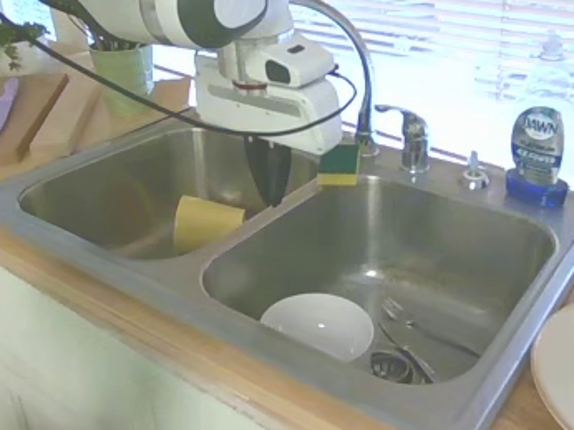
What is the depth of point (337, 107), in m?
0.693
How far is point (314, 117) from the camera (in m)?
0.669
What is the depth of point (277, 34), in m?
0.671
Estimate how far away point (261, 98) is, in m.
0.718
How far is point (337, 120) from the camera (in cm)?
69.6
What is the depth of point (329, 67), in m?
0.681
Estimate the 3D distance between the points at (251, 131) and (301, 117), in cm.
8.8
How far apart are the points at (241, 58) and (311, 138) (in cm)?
11.0
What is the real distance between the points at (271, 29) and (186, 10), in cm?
12.1
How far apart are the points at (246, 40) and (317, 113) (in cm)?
10.4
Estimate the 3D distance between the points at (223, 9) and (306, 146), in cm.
18.2
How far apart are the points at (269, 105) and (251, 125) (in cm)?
4.3
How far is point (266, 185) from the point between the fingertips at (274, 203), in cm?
2.7
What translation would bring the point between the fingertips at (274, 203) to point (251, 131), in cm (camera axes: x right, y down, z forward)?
-2.1, -8.5, -5.5
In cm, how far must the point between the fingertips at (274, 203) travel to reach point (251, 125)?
11.3
